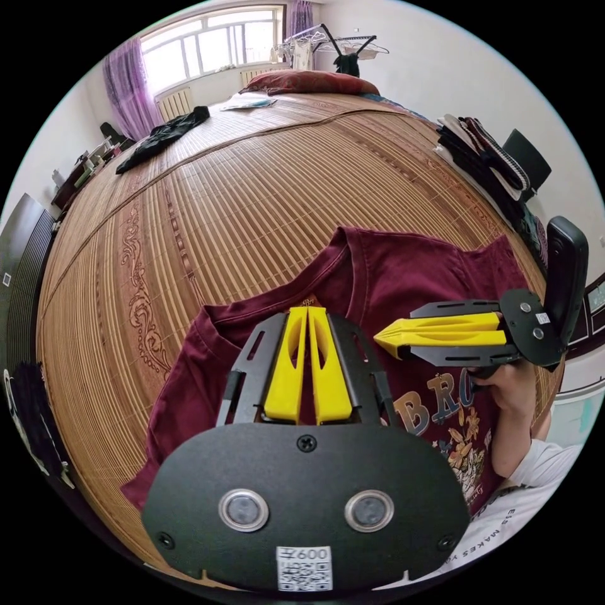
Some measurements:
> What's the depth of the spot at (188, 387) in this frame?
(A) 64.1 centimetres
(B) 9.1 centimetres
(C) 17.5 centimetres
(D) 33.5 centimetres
C
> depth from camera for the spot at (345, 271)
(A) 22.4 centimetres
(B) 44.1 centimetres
A
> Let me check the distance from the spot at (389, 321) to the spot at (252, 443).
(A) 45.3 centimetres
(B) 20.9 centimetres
B
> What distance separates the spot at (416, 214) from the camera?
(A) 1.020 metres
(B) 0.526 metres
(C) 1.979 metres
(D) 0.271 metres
D
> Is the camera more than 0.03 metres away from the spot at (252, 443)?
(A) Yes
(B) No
A
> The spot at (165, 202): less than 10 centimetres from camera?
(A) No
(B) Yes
A
